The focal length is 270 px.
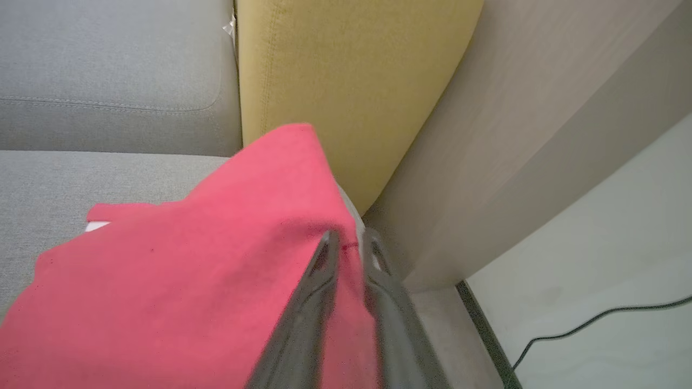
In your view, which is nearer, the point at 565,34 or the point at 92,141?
the point at 565,34

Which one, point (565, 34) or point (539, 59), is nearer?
point (565, 34)

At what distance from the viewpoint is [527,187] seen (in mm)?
375

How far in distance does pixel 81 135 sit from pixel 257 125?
9.81 inches

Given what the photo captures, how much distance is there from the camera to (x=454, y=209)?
0.45 metres

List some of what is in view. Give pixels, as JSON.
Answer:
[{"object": "garment", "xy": [188, 259]}, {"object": "cable", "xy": [593, 319]}]

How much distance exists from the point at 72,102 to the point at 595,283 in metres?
0.89

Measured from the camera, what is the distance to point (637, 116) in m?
0.30

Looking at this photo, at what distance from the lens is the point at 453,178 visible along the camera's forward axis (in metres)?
0.45

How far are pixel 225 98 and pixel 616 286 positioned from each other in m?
0.76

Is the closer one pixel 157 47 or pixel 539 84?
pixel 539 84

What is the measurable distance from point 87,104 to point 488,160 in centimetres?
58.1

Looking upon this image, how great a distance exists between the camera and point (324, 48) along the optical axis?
324mm

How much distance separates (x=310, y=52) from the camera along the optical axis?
0.33 meters

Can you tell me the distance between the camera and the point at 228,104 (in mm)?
480

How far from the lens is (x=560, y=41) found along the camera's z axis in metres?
0.29

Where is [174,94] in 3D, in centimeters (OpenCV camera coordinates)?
(-27.7, -19.6, 42.3)

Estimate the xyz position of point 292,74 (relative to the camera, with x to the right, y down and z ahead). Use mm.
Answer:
(-71, -186, 347)
